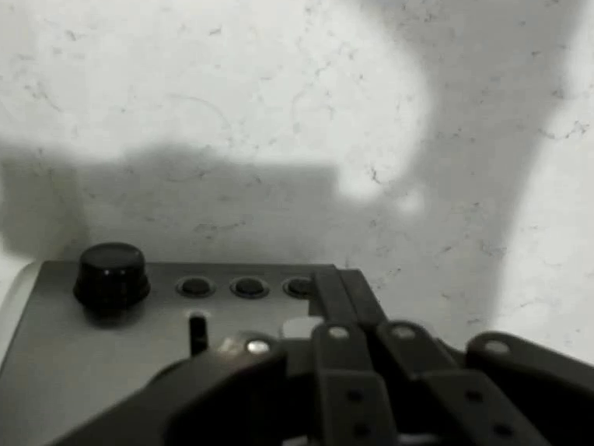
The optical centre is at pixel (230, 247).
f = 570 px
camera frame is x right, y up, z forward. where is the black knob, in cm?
(-4.5, -1.1, 21.2)
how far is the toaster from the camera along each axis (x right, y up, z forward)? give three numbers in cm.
(-5.5, -4.0, 18.7)
